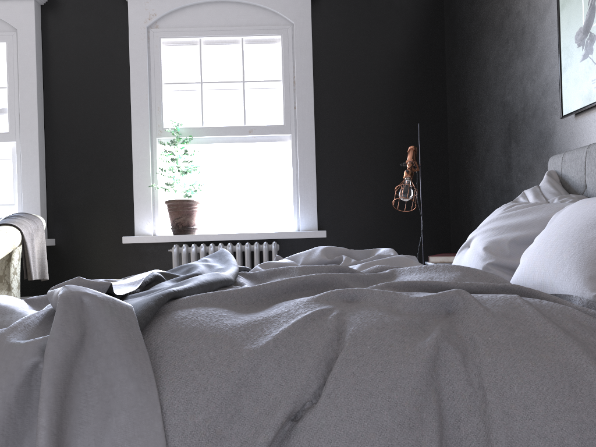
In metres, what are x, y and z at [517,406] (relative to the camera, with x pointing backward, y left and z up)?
(-1.14, -0.48, -0.38)

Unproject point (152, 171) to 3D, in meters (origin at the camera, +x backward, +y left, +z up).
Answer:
(-5.24, 1.48, 0.63)

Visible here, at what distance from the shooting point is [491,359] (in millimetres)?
1222

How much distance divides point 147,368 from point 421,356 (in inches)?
25.2

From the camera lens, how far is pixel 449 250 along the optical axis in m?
5.37

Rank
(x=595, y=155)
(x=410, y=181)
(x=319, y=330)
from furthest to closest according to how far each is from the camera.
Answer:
(x=410, y=181) → (x=595, y=155) → (x=319, y=330)

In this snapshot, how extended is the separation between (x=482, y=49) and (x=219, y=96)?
2.53 meters

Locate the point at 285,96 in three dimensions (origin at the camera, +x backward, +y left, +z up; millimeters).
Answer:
(-5238, 127, 1396)

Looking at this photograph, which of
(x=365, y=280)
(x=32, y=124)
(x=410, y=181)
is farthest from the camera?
(x=32, y=124)

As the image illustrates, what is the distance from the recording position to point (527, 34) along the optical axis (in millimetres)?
3556

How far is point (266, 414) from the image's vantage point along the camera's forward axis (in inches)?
45.8

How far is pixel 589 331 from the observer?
1.30 metres

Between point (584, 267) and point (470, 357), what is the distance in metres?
0.59

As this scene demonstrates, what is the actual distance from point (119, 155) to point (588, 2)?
14.0 ft

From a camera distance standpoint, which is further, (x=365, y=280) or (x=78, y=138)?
(x=78, y=138)

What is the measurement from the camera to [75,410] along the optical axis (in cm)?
110

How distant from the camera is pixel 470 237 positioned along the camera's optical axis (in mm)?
2627

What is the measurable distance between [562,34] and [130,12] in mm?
4035

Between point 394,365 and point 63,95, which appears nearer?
point 394,365

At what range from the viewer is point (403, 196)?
3848mm

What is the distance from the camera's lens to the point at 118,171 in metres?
5.32

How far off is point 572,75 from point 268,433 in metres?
2.76

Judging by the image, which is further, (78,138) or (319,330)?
(78,138)
